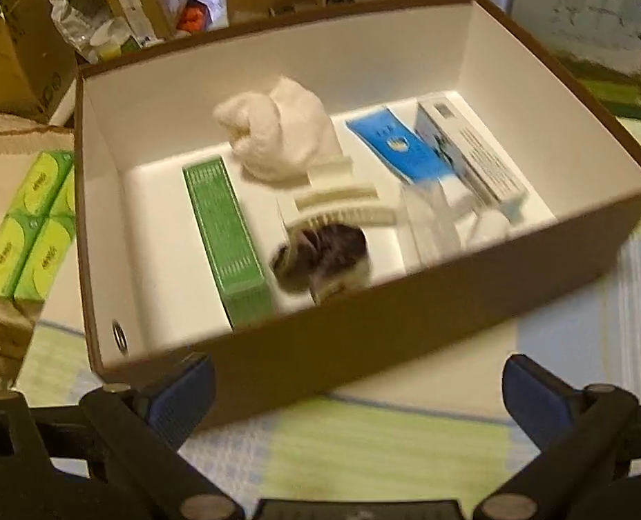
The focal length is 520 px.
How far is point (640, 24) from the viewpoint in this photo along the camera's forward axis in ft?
1.229

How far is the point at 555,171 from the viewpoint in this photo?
0.378 meters

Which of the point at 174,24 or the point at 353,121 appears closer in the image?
the point at 353,121

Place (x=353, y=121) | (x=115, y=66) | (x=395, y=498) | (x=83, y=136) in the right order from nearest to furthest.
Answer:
(x=395, y=498)
(x=83, y=136)
(x=115, y=66)
(x=353, y=121)

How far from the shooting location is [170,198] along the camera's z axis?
41.5 cm

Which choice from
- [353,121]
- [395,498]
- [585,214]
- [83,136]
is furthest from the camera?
[353,121]

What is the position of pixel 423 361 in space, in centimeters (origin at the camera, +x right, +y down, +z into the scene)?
(6.7, 6.8, 33.5)

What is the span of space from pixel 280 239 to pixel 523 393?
11.16 inches

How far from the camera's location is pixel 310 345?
0.825 ft

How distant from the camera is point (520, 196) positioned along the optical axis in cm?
36.3

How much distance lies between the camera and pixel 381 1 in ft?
1.237

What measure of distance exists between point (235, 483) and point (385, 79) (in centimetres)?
35.5

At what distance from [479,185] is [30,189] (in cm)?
62.9

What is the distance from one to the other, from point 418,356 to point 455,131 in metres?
0.187

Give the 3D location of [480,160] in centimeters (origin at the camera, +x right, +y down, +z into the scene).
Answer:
(12.3, -7.7, 38.1)

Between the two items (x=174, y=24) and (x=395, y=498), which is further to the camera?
(x=174, y=24)

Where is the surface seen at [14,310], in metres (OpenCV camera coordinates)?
(-0.401, 0.069, 0.588)

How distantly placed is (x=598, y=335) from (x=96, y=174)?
37.7 cm

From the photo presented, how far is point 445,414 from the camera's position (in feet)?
1.029

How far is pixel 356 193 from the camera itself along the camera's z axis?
1.266ft

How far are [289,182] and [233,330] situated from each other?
0.226 m

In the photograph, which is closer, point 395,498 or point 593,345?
point 395,498

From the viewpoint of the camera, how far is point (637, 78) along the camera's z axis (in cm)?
42.7
